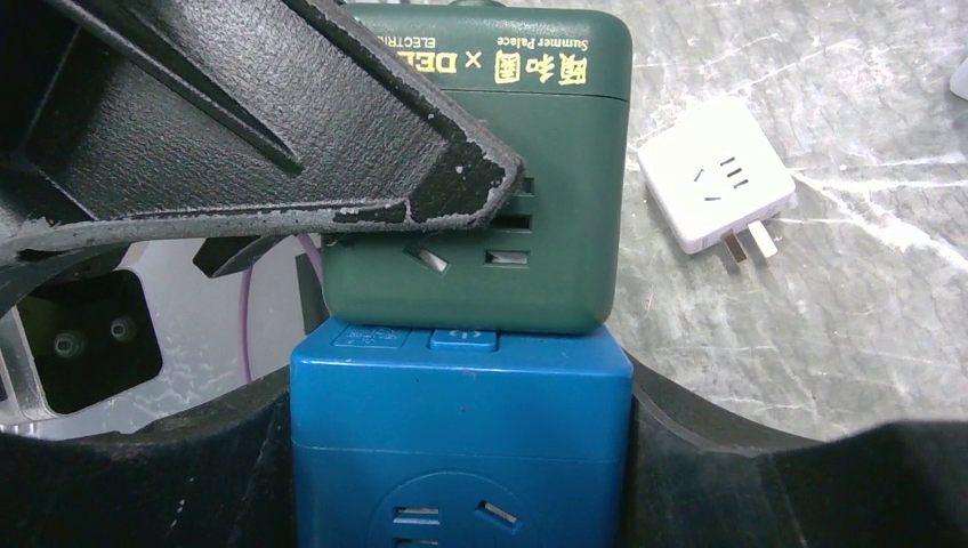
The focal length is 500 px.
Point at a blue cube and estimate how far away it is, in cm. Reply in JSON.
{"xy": [461, 425], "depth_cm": 8.5}
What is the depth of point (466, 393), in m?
0.08
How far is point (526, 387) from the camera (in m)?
0.08
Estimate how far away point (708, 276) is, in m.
0.29
